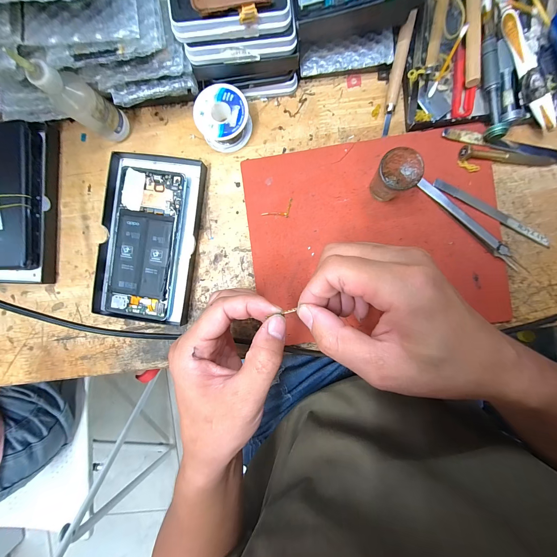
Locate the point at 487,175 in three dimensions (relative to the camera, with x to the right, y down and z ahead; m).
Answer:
(0.211, -0.104, 0.261)

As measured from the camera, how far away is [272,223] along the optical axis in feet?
0.908

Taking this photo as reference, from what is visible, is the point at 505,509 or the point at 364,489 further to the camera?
the point at 364,489

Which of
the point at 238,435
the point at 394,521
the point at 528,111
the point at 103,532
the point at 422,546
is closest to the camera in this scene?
the point at 238,435

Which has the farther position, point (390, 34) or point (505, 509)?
point (390, 34)

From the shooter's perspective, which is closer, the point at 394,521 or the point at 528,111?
the point at 394,521

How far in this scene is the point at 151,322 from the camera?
0.285 m

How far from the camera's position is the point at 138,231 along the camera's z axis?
10.90 inches

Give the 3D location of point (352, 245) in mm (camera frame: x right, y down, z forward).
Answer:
(48, -21, 168)

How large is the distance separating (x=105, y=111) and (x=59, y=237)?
0.485 feet

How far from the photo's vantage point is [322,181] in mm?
272

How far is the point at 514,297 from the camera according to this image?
26.3 cm

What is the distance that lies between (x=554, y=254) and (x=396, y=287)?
0.254 m

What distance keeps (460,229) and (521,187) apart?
7.7 cm

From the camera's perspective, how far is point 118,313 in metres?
0.283

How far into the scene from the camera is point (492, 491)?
20.6 centimetres

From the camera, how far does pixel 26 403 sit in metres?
0.498

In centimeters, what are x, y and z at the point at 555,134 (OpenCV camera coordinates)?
(28.0, -14.5, 26.0)

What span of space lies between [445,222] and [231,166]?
9.12 inches

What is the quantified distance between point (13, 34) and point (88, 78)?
0.047m

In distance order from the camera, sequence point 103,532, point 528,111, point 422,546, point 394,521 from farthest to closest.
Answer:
1. point 103,532
2. point 528,111
3. point 394,521
4. point 422,546

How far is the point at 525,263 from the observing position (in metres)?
0.263

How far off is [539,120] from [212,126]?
0.310 m
